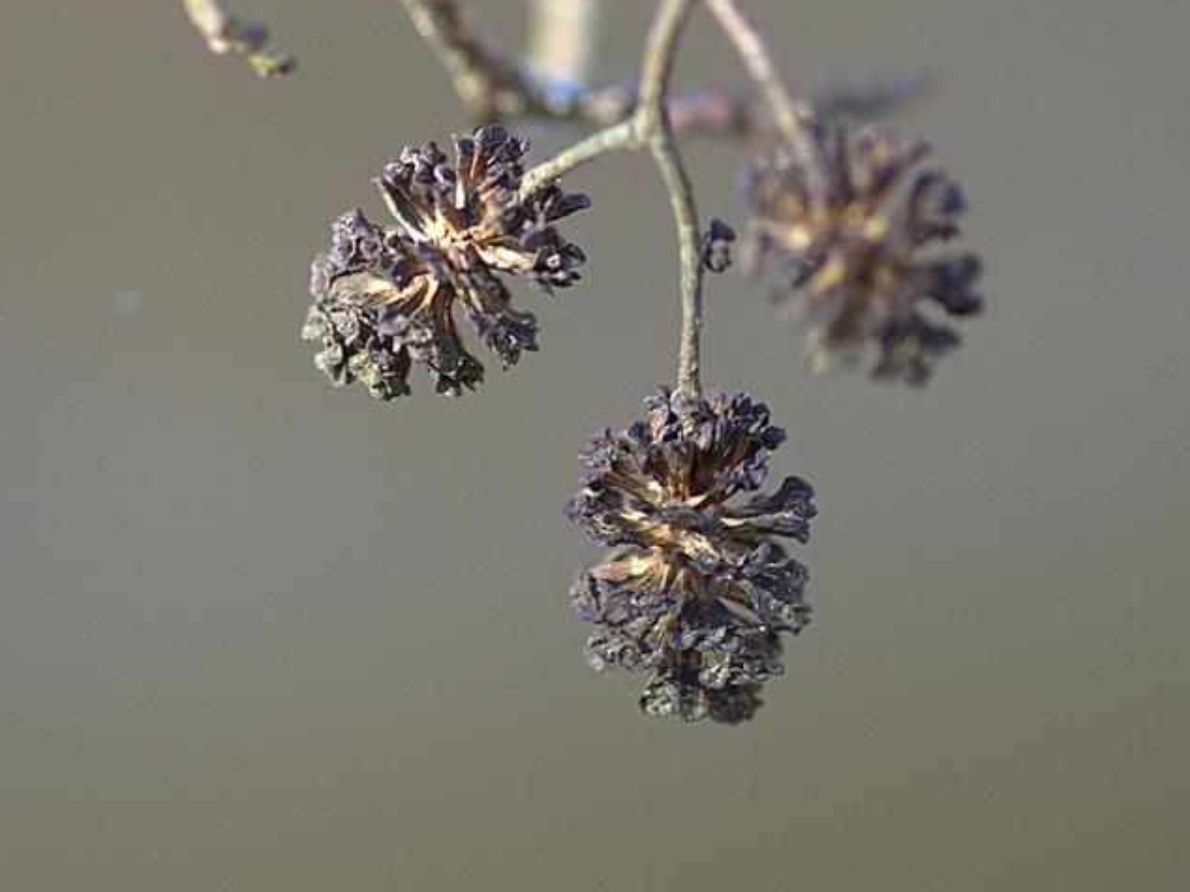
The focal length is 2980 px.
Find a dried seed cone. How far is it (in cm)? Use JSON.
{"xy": [691, 554], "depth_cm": 15.1}
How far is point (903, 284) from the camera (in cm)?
14.9
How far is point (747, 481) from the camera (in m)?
0.149
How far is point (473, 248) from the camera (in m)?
0.149
